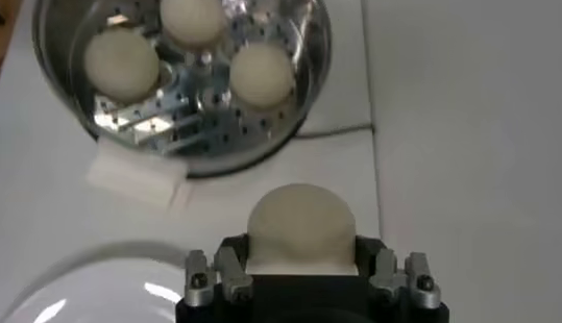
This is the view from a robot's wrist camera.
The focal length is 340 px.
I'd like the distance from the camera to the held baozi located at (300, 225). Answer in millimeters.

Depth: 222 millimeters.

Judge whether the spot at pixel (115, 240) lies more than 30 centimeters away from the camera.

yes

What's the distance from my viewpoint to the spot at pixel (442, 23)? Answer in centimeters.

Somewhere near 67.0 centimeters.

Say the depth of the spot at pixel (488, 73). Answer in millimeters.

I'd say 649 millimeters.

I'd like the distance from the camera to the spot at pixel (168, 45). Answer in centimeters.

Around 42.6 centimeters.

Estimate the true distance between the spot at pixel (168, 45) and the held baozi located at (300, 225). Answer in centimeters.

Roughly 31.6 centimeters in a straight line.

